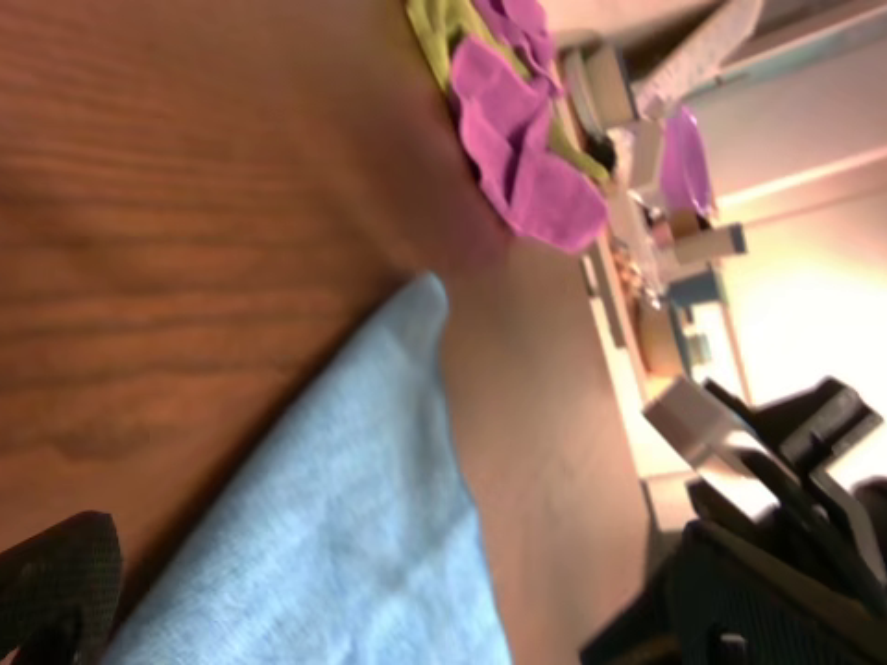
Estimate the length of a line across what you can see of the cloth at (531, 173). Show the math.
True span: about 22.7 cm
Endpoints: (462, 42), (571, 249)
Span in the image = sqrt((571 - 462)^2 + (249 - 42)^2) = 234 px
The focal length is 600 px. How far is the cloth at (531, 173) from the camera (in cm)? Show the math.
Depth = focal length * true span / span in the image = 600 * 22.7 / 234 = 58.2 cm
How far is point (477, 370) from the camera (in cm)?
43.3
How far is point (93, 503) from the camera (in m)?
0.160
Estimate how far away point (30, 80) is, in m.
0.173
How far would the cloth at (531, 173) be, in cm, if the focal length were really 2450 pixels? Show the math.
Depth = focal length * true span / span in the image = 2450 * 22.7 / 234 = 237.7 cm
